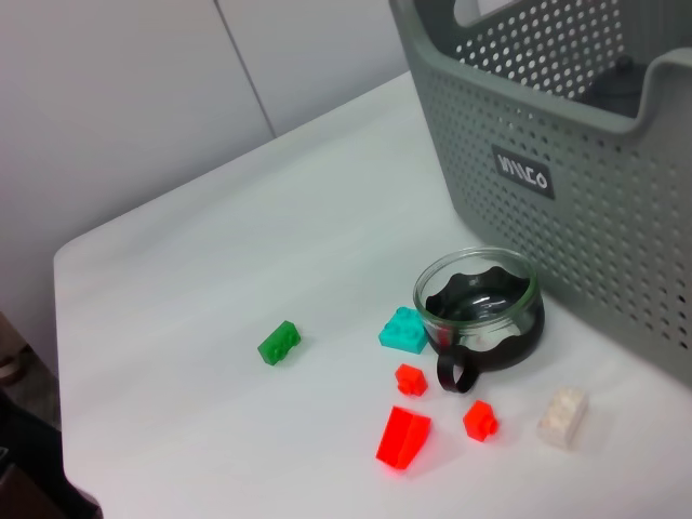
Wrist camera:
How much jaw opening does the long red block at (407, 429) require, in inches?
0.9 inches

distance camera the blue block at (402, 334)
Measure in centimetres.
44.2 centimetres

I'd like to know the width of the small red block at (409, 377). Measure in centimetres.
1.7 centimetres

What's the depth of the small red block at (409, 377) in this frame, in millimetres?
406 millimetres

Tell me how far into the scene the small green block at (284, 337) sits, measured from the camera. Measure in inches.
18.7 inches

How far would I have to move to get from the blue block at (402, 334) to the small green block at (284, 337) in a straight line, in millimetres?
89 millimetres

